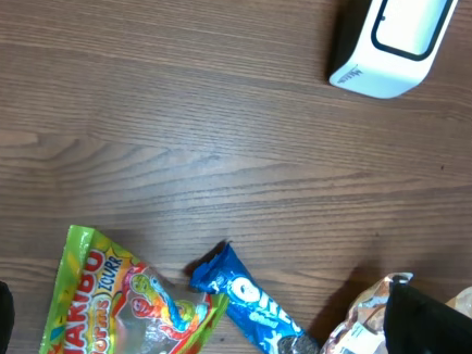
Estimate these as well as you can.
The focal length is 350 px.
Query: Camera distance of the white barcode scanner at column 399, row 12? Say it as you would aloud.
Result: three hundred forty-five millimetres
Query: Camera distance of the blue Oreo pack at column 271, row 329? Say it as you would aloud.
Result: three hundred fifty millimetres
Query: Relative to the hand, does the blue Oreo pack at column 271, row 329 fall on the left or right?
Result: right
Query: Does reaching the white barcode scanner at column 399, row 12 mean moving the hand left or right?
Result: right
